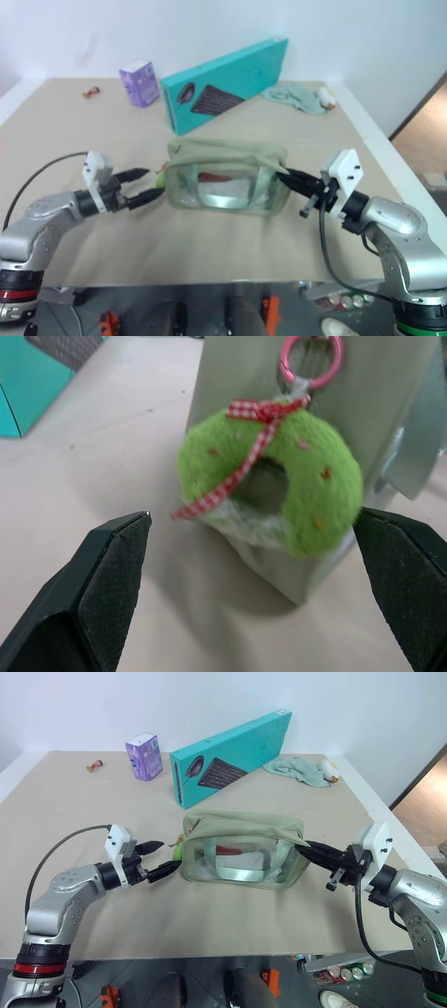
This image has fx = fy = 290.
how far apart pixel x=205, y=595 and pixel x=98, y=661
[A] 13.8 inches
[B] 7.4 inches
[C] 3.9 inches
[D] 2.1 inches

C

how far apart pixel x=305, y=393 and pixel x=423, y=589
[A] 2.8 inches
[B] 1.3 inches

A

how far apart pixel x=329, y=628 and pixel x=420, y=475
[A] 2.1 inches
[B] 3.6 inches

B

Tell me whether pixel x=305, y=393 is closer to the camera than pixel x=420, y=475.
[A] No
[B] Yes

B

what depth is pixel x=205, y=595 at
[A] 6.3 inches
[B] 11.7 inches

A

